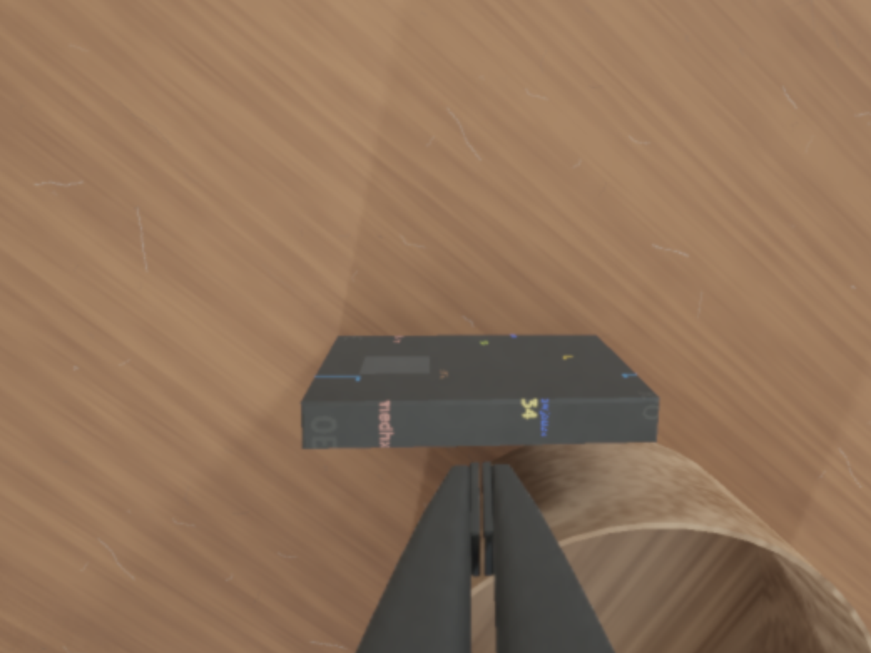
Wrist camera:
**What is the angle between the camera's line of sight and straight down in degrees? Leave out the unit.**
13

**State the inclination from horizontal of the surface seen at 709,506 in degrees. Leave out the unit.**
87

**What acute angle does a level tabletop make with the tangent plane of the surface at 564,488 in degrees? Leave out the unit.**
87

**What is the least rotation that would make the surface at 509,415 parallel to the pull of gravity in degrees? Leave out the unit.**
90

